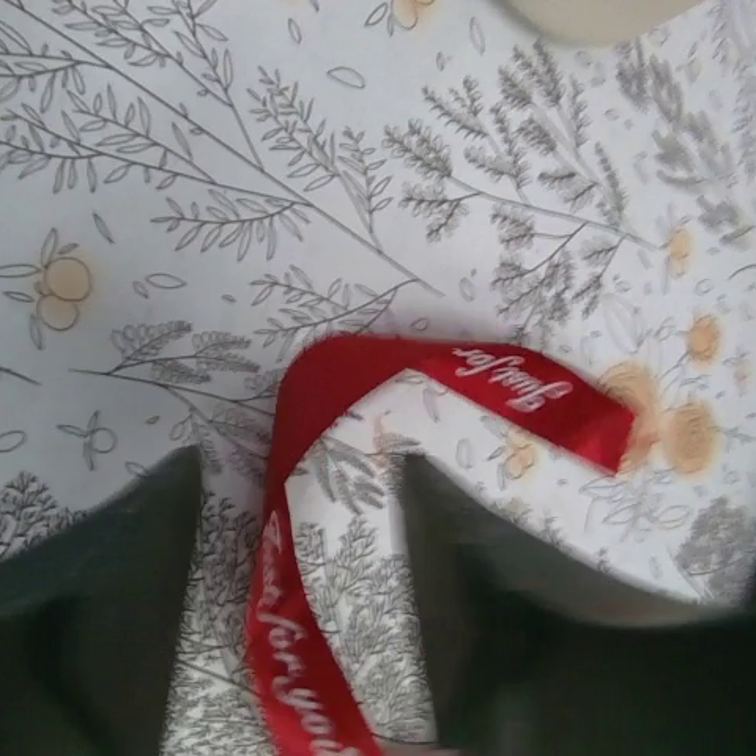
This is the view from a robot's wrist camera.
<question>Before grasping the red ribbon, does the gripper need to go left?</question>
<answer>No.</answer>
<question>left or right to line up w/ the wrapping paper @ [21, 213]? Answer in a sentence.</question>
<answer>Horizontally, the wrapping paper @ [21, 213] is offset from the gripper to the left.</answer>
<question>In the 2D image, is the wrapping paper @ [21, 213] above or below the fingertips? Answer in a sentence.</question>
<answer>In the 2D image, the wrapping paper @ [21, 213] is above the fingertips.</answer>
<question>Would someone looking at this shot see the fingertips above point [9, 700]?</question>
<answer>Yes.</answer>
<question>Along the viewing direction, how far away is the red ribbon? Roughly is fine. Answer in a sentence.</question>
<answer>Seen from the camera, the red ribbon lies at a depth of 20 cm.</answer>
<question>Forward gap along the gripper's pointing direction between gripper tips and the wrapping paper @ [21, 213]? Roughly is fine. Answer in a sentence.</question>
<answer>Moving straight along its axis, the tool tip reaches the level of the wrapping paper @ [21, 213] after 4 cm.</answer>
